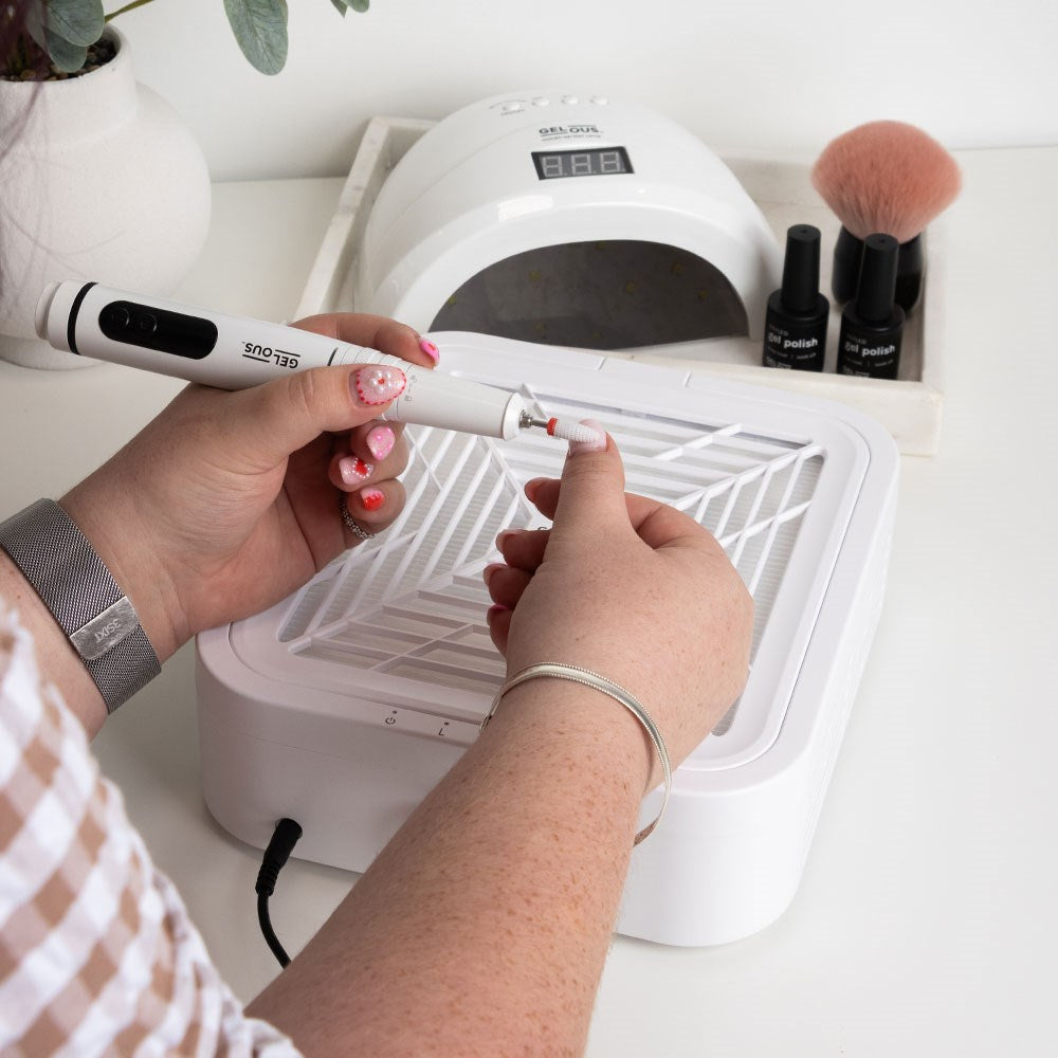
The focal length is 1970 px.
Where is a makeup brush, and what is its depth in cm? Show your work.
Position in the image: (883, 198)
Edges: (850, 299), (892, 122)
Span in pixels = sqrt((892 - 850)^2 + (299 - 122)^2) = 182 px
Real span ≈ 8.7 cm
Depth = focal length * real span / span in pixels = 1970 * 8.7 / 182 = 94.2 cm
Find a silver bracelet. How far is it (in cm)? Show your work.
Position in the image: (608, 691)
Edges: (530, 666), (670, 771)
Span in pixels = sqrt((670 - 530)^2 + (771 - 666)^2) = 175 px
Real span ≈ 5.7 cm
Depth = focal length * real span / span in pixels = 1970 * 5.7 / 175 = 64.2 cm
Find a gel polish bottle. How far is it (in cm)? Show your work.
Position in the image: (798, 307)
Edges: (792, 369), (804, 224)
Span in pixels = sqrt((804 - 792)^2 + (369 - 224)^2) = 145 px
Real span ≈ 6.8 cm
Depth = focal length * real span / span in pixels = 1970 * 6.8 / 145 = 92.4 cm
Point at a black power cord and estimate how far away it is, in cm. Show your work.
Position in the image: (270, 876)
Edges: (279, 964), (281, 819)
Span in pixels = sqrt((281 - 279)^2 + (964 - 819)^2) = 145 px
Real span ≈ 5.3 cm
Depth = focal length * real span / span in pixels = 1970 * 5.3 / 145 = 72.0 cm
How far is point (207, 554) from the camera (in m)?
0.750
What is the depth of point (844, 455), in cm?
79.5
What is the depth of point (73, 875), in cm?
48.9
